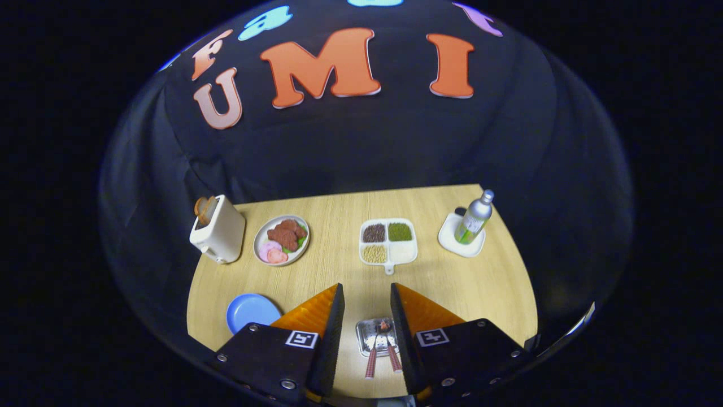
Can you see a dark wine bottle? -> no
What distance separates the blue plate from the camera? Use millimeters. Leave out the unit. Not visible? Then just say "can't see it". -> 349
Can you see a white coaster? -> yes
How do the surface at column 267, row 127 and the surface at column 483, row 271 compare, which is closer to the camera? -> surface at column 483, row 271
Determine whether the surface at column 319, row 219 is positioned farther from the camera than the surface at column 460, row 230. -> yes
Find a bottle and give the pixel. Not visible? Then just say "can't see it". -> column 474, row 217
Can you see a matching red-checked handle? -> no
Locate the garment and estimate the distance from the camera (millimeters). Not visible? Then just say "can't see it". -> can't see it
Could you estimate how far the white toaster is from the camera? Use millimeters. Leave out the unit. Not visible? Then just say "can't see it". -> 439
